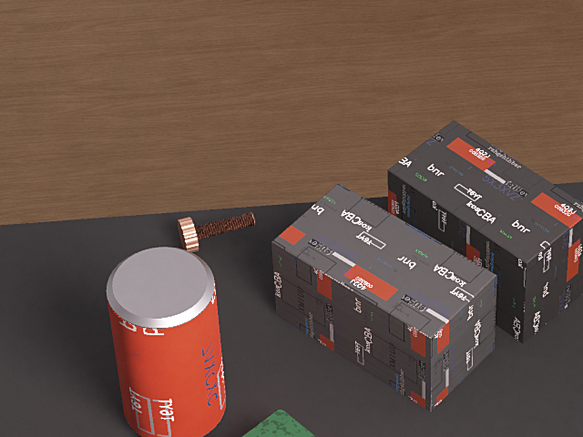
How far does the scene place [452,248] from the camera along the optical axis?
5.052 ft

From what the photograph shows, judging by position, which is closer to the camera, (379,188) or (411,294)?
(411,294)

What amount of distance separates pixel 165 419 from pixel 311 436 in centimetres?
9.4

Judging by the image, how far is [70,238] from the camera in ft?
5.323

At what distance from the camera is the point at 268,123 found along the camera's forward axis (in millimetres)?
3009

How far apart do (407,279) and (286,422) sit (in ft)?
0.392

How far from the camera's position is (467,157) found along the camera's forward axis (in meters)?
1.549

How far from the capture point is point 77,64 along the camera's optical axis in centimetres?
310.0

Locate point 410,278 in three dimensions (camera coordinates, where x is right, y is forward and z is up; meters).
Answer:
(0.075, 1.486, -0.038)

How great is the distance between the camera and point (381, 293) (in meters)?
1.478

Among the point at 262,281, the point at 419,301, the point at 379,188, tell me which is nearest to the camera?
the point at 419,301

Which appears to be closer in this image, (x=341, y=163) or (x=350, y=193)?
(x=350, y=193)

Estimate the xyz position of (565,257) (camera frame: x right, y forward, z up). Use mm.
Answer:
(177, 1519, -25)

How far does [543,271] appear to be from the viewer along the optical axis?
1.507 metres

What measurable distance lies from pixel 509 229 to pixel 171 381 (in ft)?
0.785

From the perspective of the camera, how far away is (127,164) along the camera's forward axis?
2969 millimetres

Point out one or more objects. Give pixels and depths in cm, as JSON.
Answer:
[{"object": "box", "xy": [384, 296], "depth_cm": 147.7}]

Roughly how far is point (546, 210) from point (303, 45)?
1.617 metres
